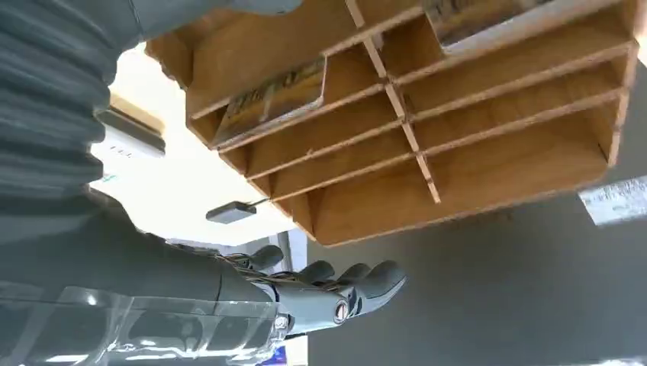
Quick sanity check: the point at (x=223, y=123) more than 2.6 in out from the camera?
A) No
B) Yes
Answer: B)
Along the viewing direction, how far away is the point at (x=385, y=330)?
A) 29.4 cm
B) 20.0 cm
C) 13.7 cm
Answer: A)
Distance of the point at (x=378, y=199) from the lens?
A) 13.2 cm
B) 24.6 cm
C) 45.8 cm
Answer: B)
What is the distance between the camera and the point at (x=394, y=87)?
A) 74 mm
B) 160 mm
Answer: B)
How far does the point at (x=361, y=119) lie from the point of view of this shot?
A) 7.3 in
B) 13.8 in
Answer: A)
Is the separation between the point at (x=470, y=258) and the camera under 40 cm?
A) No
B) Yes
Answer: B)
